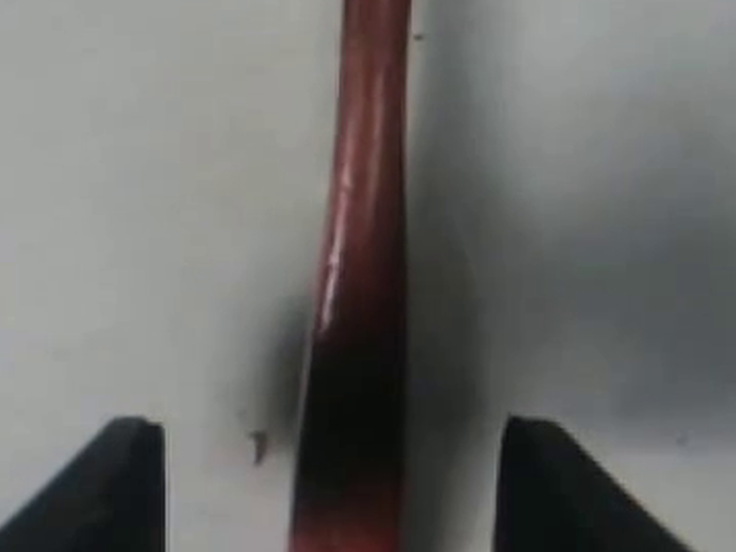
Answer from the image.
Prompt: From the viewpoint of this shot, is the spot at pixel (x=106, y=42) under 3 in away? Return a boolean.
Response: false

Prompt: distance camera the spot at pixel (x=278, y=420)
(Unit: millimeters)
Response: Its depth is about 144 mm.

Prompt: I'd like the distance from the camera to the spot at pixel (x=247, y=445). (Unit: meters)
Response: Around 0.14 m.

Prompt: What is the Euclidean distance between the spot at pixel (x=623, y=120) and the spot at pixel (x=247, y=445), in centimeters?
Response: It comes to 7 cm.

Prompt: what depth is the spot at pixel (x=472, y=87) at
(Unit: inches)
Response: Close to 5 in.

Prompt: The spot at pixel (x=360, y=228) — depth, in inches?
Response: About 5 in.

